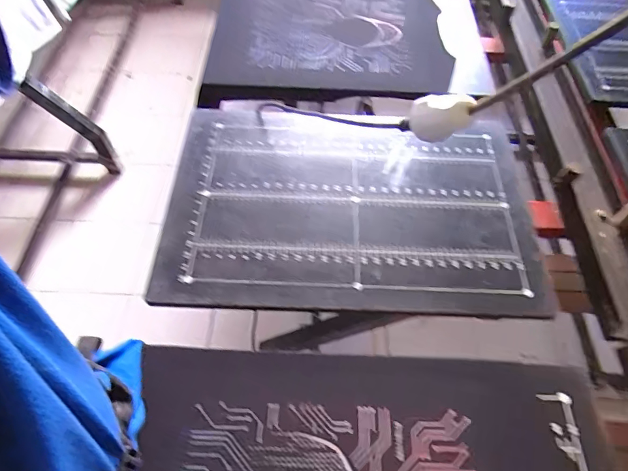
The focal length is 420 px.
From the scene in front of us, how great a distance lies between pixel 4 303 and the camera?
0.30 meters

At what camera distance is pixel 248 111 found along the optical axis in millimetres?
891

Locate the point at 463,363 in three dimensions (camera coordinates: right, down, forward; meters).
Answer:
(0.197, 0.169, 0.559)

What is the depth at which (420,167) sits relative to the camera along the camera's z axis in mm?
762

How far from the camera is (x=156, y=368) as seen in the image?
0.56 meters

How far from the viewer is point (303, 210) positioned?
0.71 meters

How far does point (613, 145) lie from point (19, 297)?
1.04m

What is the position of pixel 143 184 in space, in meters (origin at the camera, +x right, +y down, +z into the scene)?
(-0.786, -0.233, 1.950)

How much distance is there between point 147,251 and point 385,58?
1.36 metres

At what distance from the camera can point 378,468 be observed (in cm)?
50.3

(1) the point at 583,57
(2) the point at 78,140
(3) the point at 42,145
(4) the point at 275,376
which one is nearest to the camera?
(4) the point at 275,376

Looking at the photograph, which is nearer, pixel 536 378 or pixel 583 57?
pixel 536 378

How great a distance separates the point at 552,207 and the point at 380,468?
1.761 feet

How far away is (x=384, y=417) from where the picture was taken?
1.743 feet

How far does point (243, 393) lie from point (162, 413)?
0.10 metres

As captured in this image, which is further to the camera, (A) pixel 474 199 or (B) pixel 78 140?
(B) pixel 78 140

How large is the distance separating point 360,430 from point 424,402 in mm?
88

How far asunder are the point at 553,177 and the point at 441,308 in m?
0.32

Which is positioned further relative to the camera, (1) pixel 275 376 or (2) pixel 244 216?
(2) pixel 244 216

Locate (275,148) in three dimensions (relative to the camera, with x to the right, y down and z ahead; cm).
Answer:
(-7.3, -16.4, 79.9)

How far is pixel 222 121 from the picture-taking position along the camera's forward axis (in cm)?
83.8

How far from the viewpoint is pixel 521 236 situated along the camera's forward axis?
0.68 metres

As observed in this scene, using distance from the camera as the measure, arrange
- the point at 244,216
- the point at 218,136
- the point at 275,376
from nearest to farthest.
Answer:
the point at 275,376 < the point at 244,216 < the point at 218,136
